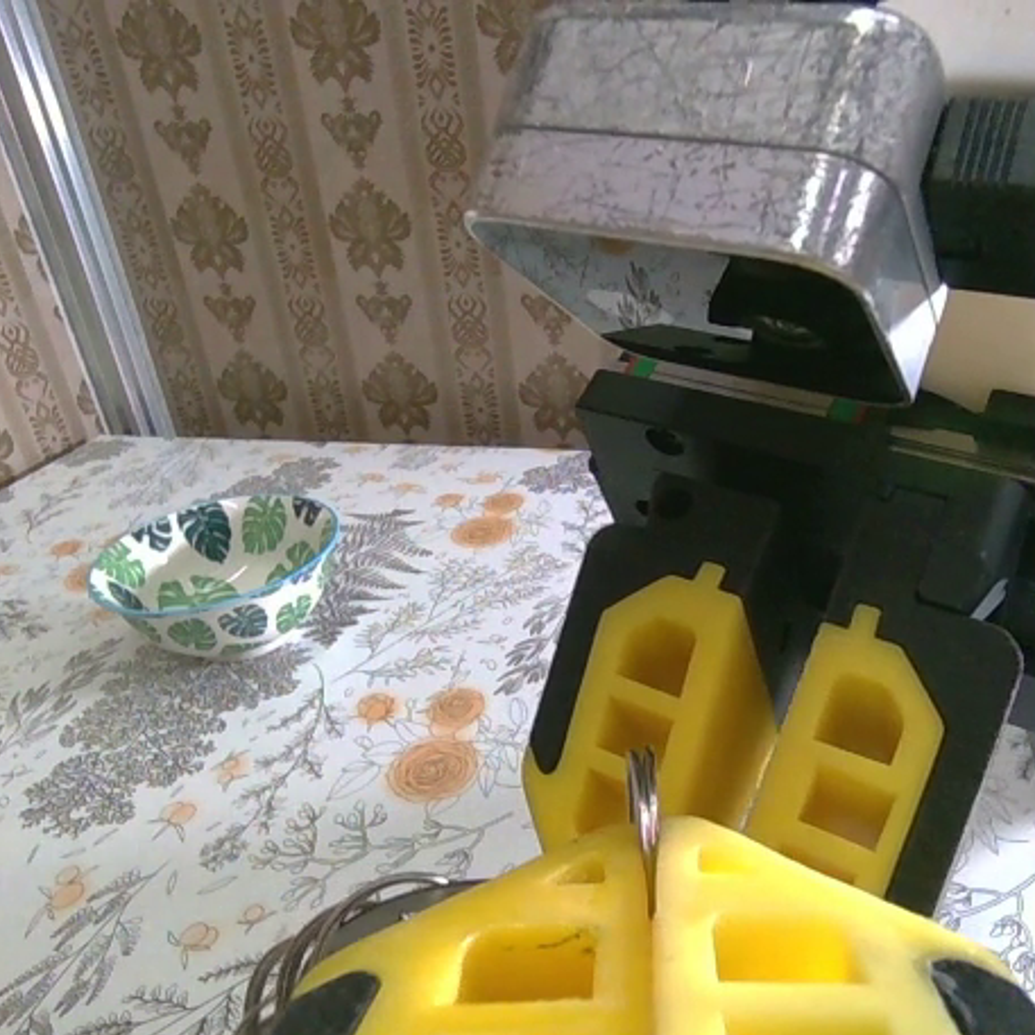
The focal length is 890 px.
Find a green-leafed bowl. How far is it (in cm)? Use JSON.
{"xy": [218, 578], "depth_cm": 50.2}
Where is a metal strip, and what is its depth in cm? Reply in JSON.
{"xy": [7, 46], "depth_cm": 64.3}
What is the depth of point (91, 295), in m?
0.733
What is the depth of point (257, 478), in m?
0.667
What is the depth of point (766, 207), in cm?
7.3
